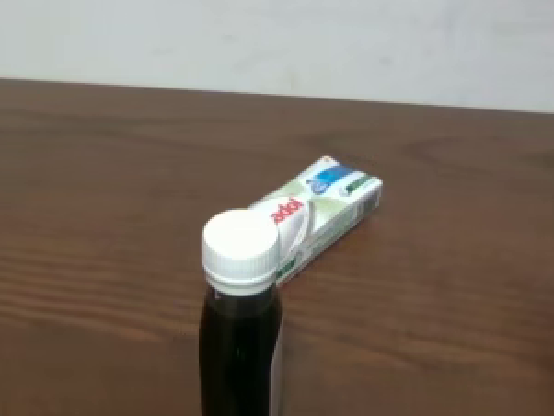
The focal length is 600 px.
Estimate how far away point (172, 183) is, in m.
0.471
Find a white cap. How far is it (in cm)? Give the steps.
Location: (243, 247)
Edge pixels: (241, 210), (241, 295)
Size in pixels = 295 - 210 = 85 px
Physical size: about 3.3 cm
Distance from the camera = focal length * physical size / size in pixels = 600 * 3.3 / 85 = 23.3 cm
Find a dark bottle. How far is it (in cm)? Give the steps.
Location: (243, 306)
Edge pixels: (199, 333), (280, 335)
Size in pixels = sqrt((280 - 199)^2 + (335 - 333)^2) = 81 px
Physical size: about 3.4 cm
Distance from the camera = focal length * physical size / size in pixels = 600 * 3.4 / 81 = 25.2 cm
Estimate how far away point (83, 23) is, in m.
0.610
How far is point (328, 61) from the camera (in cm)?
59.7
